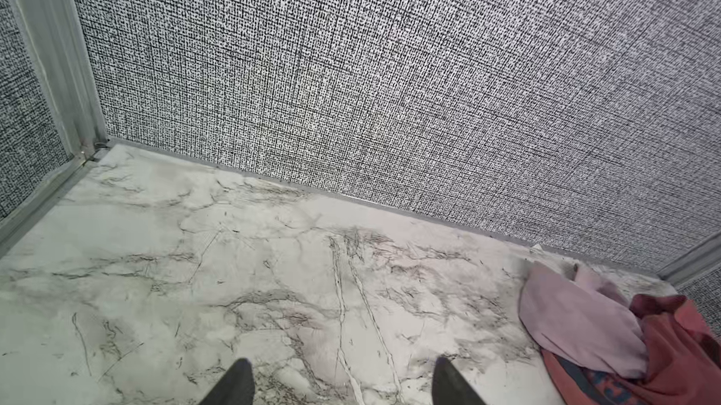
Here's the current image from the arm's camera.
Would the pale pink cloth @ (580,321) remain out ahead of the end effector after it moves 44 cm forward? Write 1 for yes and 0 for no. -> 0
Quick one: lateral offset from the jaws to the pale pink cloth (cm)? Digits only. Use signs: + is left. -> -32
